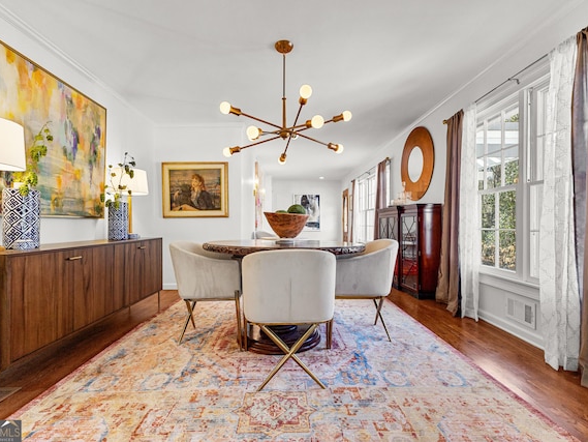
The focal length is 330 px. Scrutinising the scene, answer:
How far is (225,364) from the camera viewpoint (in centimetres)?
222

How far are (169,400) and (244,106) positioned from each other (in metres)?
3.44

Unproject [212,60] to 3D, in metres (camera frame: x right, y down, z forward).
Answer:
(-0.75, -1.47, 3.01)

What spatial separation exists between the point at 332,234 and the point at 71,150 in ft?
30.3

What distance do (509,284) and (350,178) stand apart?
285 inches

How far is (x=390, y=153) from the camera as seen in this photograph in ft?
20.4

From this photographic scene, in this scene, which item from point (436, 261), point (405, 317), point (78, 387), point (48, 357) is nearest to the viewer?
point (78, 387)

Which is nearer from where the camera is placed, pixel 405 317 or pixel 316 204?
pixel 405 317

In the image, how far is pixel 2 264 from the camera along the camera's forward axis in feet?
5.66

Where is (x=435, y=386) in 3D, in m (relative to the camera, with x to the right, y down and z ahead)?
(0.82, 0.96, 1.95)

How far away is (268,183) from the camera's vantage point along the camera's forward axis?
417 inches

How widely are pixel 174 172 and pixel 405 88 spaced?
11.0 ft

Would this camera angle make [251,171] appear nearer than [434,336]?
No

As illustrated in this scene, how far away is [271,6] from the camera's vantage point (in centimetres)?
226

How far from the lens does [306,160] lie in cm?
790

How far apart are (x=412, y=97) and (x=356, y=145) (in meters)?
2.44

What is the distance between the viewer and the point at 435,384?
1.97 metres

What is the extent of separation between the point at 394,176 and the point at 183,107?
3767 millimetres

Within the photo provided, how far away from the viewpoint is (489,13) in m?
2.38

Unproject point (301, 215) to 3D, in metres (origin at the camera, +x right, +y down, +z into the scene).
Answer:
(0.06, -0.04, 2.61)

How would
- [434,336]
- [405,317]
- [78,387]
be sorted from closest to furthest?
[78,387] < [434,336] < [405,317]

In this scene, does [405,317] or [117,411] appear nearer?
[117,411]

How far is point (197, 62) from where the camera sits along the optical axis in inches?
120
